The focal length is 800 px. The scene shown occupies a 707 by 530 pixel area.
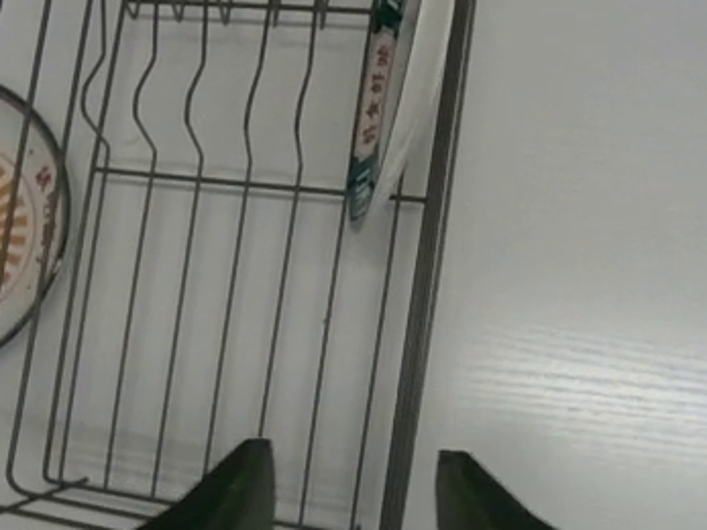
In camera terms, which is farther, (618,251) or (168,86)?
(168,86)

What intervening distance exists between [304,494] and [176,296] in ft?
0.472

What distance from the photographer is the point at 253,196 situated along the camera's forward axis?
0.495 metres

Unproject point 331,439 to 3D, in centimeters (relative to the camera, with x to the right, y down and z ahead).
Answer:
(-1.3, 10.2, 46.0)

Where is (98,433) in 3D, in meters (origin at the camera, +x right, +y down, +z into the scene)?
(-0.158, 0.104, 0.489)

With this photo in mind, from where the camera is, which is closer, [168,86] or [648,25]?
[648,25]

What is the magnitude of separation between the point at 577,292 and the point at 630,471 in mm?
103

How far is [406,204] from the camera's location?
1.563ft

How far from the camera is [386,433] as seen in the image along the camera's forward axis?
0.455 metres

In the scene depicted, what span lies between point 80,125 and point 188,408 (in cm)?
19.8

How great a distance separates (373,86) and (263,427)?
0.209m

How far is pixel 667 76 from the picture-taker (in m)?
0.459

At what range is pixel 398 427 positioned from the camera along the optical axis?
0.449 meters

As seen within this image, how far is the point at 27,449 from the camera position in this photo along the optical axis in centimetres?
49.6

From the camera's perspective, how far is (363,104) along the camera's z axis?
484 mm

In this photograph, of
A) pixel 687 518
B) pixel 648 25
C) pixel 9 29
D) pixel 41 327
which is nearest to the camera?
pixel 687 518

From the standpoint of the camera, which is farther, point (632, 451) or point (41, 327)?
point (41, 327)

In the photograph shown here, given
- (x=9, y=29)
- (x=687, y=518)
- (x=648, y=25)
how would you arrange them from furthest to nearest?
(x=9, y=29) → (x=648, y=25) → (x=687, y=518)

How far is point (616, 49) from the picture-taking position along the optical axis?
468 mm

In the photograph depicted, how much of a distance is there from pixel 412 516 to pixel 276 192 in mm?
208

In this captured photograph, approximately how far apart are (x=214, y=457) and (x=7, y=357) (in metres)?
0.154

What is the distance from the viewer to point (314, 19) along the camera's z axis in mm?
498

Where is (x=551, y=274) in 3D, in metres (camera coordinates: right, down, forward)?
(0.111, 0.006, 0.452)
